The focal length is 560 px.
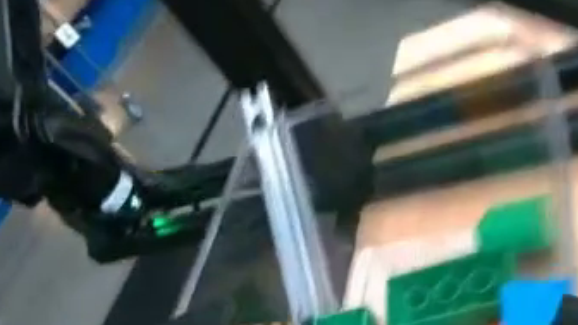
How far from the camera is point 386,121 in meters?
0.380

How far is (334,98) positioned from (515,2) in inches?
4.85

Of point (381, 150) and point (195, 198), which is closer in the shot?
point (381, 150)

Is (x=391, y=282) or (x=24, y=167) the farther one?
(x=24, y=167)

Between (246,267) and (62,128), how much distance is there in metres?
0.216

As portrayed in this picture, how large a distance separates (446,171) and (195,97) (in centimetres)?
269.1

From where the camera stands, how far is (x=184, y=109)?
2911 millimetres

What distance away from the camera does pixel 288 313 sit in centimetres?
32.4

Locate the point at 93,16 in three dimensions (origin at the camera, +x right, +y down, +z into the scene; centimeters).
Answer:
(-111.0, -82.9, 343.3)

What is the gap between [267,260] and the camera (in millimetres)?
330

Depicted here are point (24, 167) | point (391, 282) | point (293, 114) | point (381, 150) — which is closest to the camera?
point (391, 282)

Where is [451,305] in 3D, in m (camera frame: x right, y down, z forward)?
(0.074, 0.065, 0.242)

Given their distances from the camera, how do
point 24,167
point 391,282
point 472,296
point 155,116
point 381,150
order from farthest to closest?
point 155,116, point 24,167, point 381,150, point 391,282, point 472,296

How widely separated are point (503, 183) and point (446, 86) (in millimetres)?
92

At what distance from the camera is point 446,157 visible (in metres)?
0.335

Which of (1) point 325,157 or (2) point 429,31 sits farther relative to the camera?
(2) point 429,31

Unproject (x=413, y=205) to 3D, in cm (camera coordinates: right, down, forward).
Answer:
(7.7, 2.7, 33.8)

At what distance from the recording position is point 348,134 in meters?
0.339

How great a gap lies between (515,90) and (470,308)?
0.160m

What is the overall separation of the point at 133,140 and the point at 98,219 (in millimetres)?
2633

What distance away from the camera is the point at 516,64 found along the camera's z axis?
13.72 inches

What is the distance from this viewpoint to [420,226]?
1.064 ft

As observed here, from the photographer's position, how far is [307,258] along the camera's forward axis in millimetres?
306
